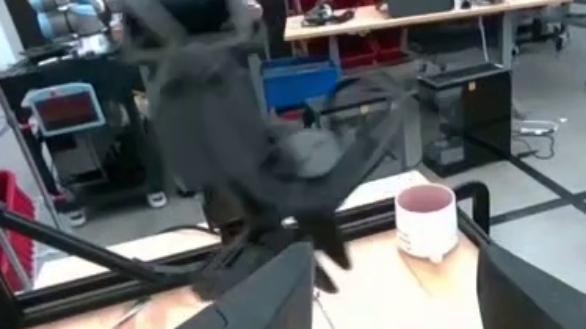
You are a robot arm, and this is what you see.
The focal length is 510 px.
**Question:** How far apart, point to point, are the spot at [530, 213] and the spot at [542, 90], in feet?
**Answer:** ~6.0 feet

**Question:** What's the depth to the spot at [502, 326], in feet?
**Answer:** ~0.3 feet

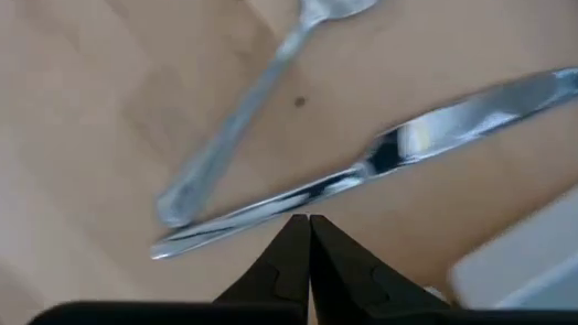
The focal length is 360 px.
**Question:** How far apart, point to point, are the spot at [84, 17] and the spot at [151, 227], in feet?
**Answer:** ~0.3 feet

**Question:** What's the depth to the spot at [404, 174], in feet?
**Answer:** ~0.6 feet

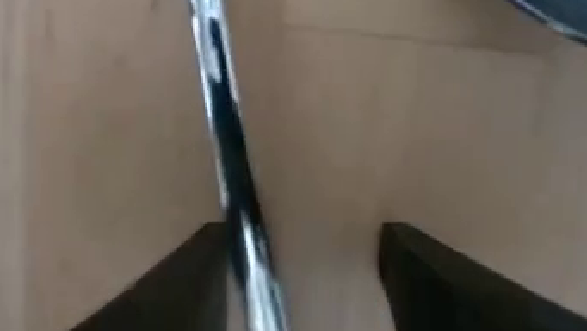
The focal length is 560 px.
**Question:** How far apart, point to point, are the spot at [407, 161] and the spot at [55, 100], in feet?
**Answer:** ~0.2 feet

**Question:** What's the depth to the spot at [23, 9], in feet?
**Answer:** ~0.3 feet

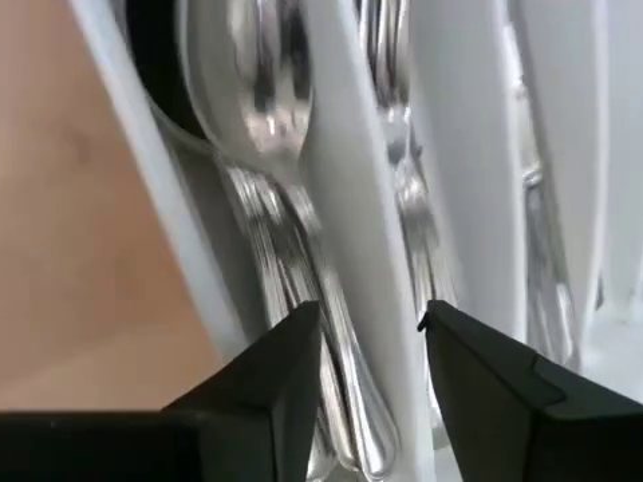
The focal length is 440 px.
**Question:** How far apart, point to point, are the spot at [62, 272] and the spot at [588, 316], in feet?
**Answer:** ~0.8 feet

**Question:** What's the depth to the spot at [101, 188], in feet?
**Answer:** ~0.4 feet

